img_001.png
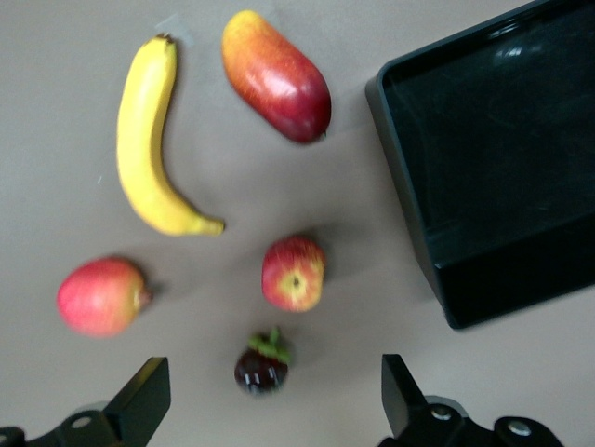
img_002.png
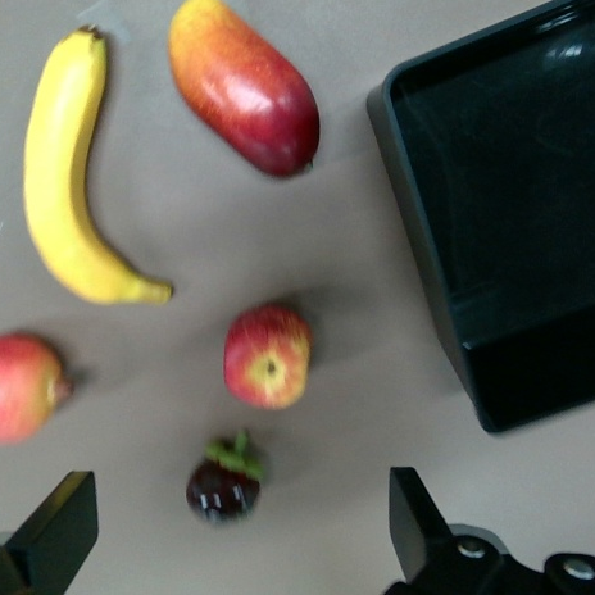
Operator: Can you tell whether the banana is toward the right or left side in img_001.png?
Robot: left
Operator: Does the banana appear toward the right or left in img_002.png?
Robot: left
